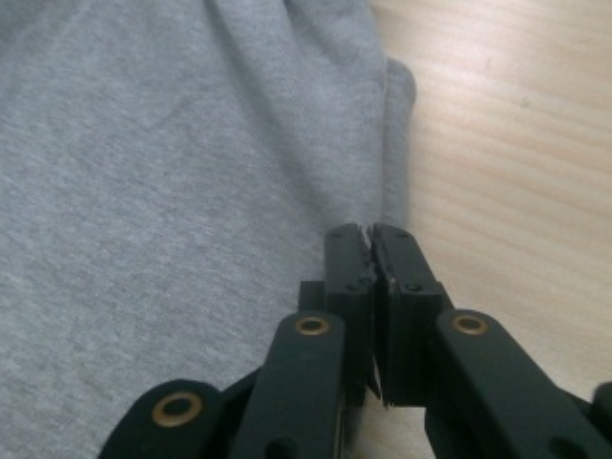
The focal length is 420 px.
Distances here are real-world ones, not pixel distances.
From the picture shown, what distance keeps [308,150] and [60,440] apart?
115 millimetres

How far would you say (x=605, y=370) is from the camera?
119 mm

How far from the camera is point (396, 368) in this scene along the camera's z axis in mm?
77

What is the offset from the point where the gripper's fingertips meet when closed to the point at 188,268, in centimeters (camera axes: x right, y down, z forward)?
(-5.2, 0.6, 2.3)

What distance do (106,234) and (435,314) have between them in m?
0.120

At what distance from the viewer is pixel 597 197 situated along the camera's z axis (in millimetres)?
146

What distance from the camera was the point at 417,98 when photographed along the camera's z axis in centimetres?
17.5

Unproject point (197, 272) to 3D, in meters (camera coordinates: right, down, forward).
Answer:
(-0.034, 0.014, 0.134)

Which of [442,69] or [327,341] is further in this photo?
[442,69]

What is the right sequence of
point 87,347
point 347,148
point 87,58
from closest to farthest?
point 87,347
point 347,148
point 87,58

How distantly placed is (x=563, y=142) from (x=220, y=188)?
0.442 ft

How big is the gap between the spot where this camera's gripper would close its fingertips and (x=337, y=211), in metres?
0.030

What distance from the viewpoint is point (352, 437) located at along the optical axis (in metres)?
0.119

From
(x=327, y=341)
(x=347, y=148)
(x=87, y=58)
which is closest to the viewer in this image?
(x=327, y=341)

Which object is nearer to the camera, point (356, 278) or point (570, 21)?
point (356, 278)

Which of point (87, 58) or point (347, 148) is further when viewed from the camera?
point (87, 58)

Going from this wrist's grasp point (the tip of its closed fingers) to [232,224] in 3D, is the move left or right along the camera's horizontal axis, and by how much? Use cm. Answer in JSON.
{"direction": "left", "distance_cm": 4.0}

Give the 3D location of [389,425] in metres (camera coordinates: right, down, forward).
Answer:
(0.024, 0.057, 0.120)

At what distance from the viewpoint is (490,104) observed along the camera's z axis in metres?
0.171

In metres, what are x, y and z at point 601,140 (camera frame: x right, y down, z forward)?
(0.117, -0.035, 0.158)

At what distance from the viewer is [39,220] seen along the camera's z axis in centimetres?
15.6

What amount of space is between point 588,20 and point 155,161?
20.9 cm

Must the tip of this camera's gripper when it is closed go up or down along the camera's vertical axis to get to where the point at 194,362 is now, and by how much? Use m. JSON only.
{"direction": "down", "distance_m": 0.030}

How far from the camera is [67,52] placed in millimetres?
197

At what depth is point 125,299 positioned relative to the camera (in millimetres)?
131

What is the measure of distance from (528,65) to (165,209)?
0.166m

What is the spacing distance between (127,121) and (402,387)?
0.157 m
